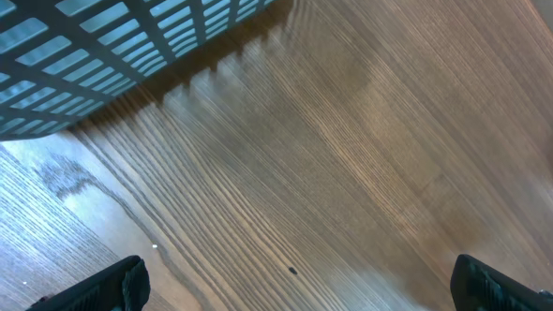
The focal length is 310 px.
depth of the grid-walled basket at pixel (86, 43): 0.180 m
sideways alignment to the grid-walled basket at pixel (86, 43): 0.127 m left
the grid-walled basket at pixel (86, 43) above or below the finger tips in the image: above
